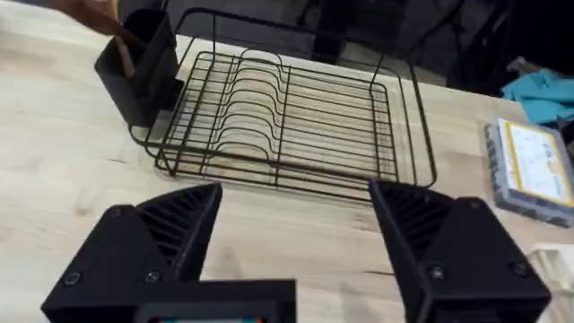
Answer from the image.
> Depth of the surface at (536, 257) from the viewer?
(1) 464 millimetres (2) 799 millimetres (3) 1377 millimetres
(1) 464 millimetres
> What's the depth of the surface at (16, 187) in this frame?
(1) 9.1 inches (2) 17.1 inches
(2) 17.1 inches
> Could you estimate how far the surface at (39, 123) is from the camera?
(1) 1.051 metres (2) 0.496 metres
(2) 0.496 metres
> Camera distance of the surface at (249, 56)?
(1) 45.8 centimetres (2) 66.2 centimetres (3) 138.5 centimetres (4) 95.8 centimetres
(2) 66.2 centimetres
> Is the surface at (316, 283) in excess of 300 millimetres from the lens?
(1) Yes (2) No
(1) Yes
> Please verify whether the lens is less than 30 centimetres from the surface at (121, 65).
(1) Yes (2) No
(2) No
